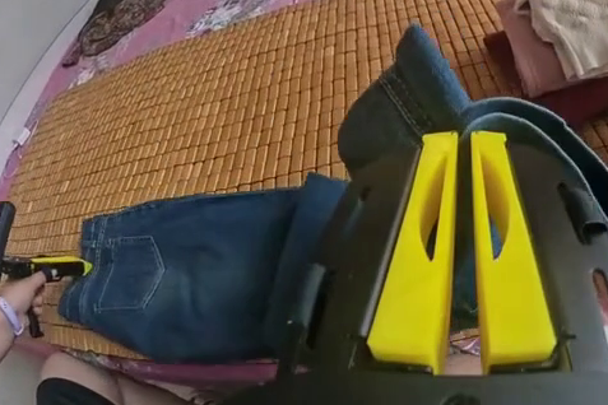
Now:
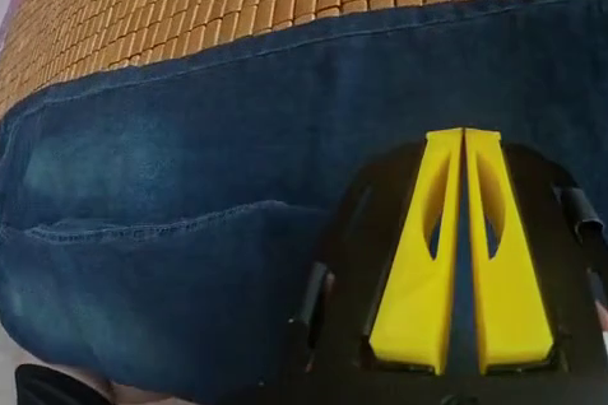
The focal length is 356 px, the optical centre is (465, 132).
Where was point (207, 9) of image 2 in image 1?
[255, 138]
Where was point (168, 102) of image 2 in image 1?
[233, 190]
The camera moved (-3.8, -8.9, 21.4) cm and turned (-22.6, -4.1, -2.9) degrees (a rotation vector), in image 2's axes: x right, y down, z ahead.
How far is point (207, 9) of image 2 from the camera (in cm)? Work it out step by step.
Match in image 1: (255, 138)
Lens distortion: too large to triangulate
Estimated depth ≈ 28.9 cm
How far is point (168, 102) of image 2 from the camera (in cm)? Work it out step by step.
Match in image 1: (233, 190)
Lens distortion: too large to triangulate
Estimated depth ≈ 25.2 cm
